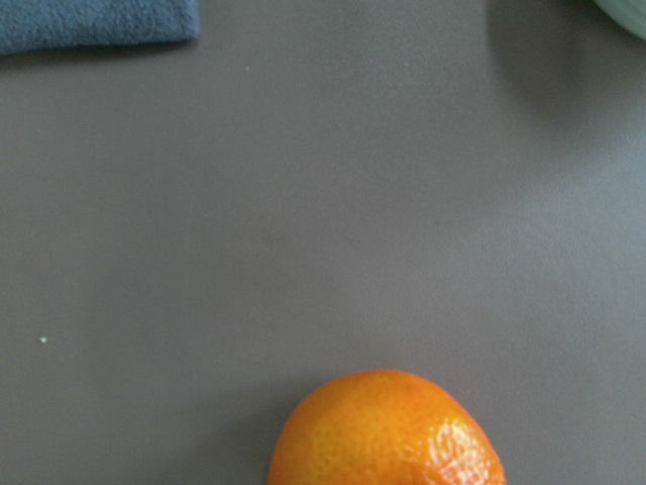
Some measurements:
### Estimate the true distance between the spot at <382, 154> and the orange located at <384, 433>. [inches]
Close to 4.2 inches.

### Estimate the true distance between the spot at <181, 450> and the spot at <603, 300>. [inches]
Close to 6.7 inches.

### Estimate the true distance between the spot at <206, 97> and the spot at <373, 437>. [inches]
Close to 5.5 inches.

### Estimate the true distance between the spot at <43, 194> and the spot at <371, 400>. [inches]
Close to 5.8 inches.

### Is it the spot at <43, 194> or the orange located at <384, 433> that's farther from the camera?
The spot at <43, 194> is farther.

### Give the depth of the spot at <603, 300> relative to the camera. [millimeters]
Depth: 181 millimeters.

